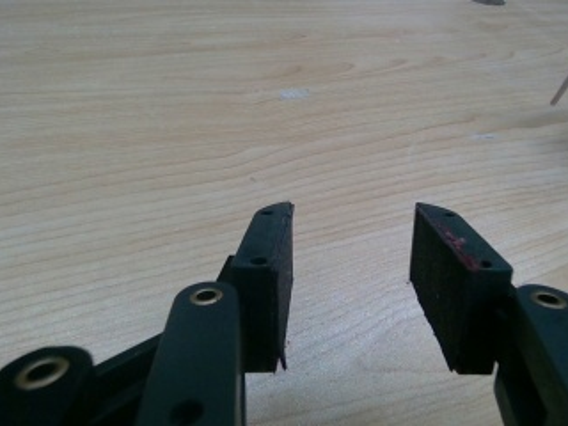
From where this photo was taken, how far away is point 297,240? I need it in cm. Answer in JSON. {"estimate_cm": 16.9}
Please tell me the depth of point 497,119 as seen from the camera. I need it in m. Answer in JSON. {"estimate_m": 0.250}
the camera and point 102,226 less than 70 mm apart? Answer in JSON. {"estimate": false}
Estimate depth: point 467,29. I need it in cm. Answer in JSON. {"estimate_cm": 37.7}
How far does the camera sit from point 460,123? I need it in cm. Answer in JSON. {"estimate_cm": 24.6}
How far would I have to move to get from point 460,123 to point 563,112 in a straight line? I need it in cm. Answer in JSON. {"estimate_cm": 8.9}
